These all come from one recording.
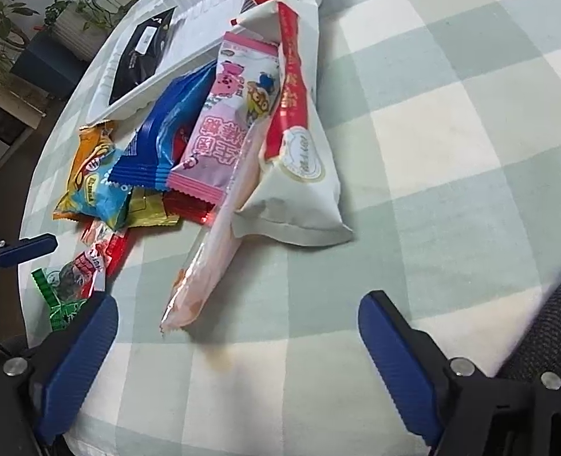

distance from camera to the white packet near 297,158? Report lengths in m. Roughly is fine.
0.14 meters
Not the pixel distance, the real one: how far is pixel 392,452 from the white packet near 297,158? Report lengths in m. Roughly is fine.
0.12 meters
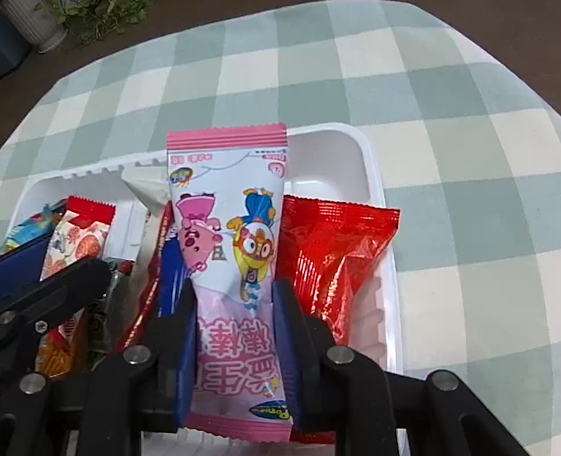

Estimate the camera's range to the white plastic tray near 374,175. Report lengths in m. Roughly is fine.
0.18 meters
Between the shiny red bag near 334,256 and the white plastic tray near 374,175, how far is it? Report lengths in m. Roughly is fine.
0.05 meters
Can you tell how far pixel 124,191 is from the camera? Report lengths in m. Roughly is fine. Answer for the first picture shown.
0.22 meters
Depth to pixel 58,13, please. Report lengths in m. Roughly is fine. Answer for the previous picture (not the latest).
1.60 meters
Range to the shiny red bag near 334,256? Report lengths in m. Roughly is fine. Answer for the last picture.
0.15 meters
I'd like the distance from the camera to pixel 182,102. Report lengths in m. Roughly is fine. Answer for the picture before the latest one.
0.20 meters
